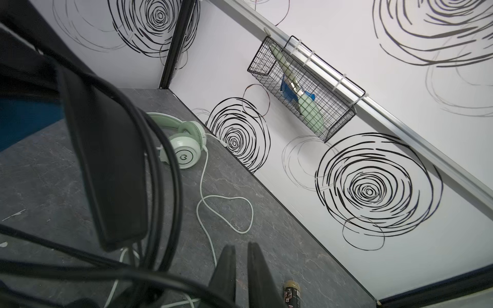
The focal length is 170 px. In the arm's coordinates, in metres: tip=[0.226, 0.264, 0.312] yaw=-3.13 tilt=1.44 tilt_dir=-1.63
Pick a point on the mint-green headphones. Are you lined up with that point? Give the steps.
Mint-green headphones: at (189, 141)
Going straight down, the gripper lands: below the picture
Gap right in the picture: about -0.045 m
Gap up in the picture: about 0.352 m
Picture right, in the arm's axes = (cos(yaw), sin(yaw)) = (cos(-3.13), sin(-3.13)) = (-1.000, -0.012)
Picture up, in the arm's axes = (-sin(yaw), cos(yaw)) = (0.012, -1.000)
Move = gap right * picture right + gap up * picture up = -0.045 * (-1.000, -0.012) + 0.352 * (0.012, -1.000) = (0.049, -0.351) m
New position = tip + move = (0.226, 0.264) + (0.049, -0.351) = (0.275, -0.087) m
Distance to move = sqrt(0.049^2 + (-0.351)^2) = 0.354 m
Lined up (within 0.02 m)? 0.354 >= 0.02, so no
